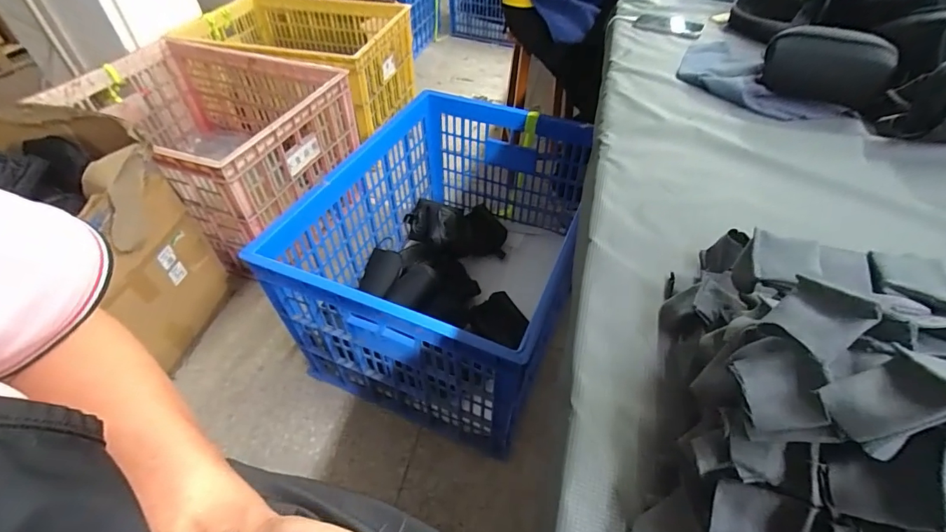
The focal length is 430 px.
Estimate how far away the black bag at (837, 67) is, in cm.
67.5
